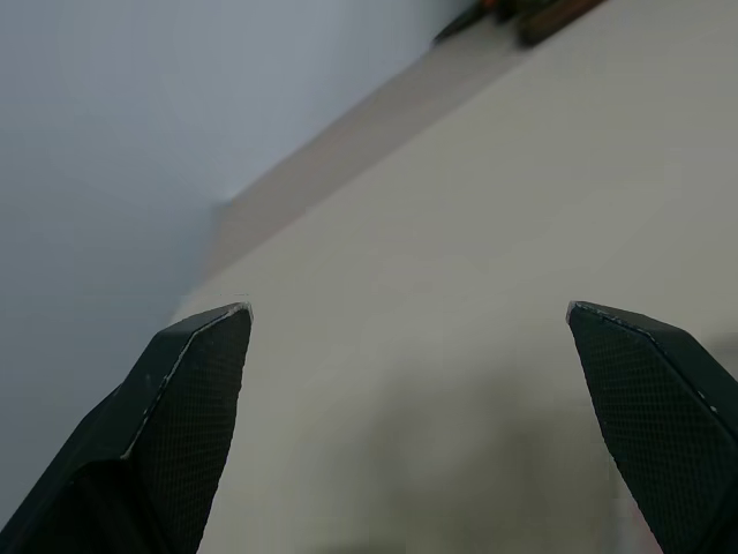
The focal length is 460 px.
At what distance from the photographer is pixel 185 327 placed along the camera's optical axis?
7.7 cm

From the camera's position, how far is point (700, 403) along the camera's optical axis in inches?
2.40

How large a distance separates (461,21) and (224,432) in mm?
572

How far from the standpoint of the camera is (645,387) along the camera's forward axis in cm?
7.4

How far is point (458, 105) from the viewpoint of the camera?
405 mm

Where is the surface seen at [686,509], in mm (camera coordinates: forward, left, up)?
(64, -45, -33)

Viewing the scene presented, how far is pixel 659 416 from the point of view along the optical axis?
0.070 m

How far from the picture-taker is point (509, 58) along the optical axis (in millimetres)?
405

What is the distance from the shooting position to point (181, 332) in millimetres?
74

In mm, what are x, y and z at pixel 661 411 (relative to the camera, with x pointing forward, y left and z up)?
(70, -45, -21)

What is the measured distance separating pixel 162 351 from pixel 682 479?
0.079 m

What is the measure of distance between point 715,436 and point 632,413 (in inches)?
0.75

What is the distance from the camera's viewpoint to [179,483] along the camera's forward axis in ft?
0.210

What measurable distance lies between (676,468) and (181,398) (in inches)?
2.88

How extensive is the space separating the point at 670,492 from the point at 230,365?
0.249ft

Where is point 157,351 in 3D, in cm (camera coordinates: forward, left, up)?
(7.0, 3.3, -1.1)

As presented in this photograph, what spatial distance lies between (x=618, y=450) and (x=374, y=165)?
1.230 ft

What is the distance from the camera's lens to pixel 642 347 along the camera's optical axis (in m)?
0.074
